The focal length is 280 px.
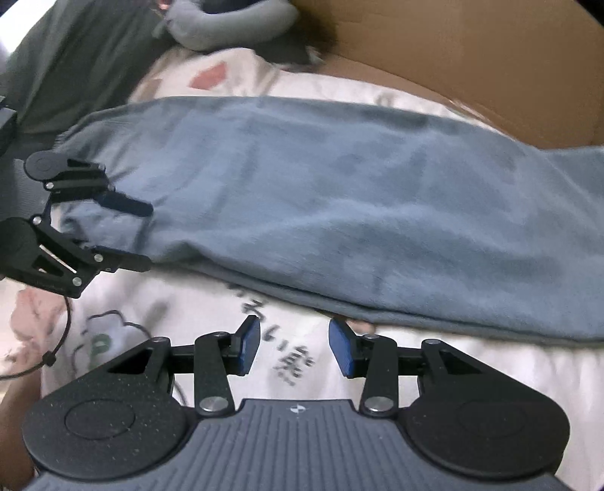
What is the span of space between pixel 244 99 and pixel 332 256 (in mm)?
294

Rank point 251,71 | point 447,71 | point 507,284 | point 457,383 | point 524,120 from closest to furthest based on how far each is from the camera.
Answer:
point 457,383, point 507,284, point 524,120, point 447,71, point 251,71

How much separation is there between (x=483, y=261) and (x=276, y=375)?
0.18 meters

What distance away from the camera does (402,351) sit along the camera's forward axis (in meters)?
0.09

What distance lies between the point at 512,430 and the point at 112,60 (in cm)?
73.2

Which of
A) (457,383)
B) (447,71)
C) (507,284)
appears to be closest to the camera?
(457,383)

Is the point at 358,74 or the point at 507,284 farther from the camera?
the point at 358,74

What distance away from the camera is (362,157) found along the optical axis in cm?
25.6

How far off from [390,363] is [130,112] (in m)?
0.61

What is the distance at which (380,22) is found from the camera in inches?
12.95

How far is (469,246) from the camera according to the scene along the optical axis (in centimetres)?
18.2

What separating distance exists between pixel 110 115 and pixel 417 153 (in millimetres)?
596

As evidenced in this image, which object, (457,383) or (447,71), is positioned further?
(447,71)

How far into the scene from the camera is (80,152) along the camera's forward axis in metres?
0.43

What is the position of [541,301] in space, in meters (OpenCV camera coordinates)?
(0.196, 0.034, 0.166)

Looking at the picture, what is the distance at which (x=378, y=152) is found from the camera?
25.6 cm

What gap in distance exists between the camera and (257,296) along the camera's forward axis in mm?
230

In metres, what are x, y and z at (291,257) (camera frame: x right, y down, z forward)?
(-0.006, -0.001, 0.200)

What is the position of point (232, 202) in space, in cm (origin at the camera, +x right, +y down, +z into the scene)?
(-6.4, -5.3, 25.8)

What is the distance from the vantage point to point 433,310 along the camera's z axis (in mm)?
174

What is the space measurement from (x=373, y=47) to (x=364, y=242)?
417 millimetres

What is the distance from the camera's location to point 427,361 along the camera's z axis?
0.256ft
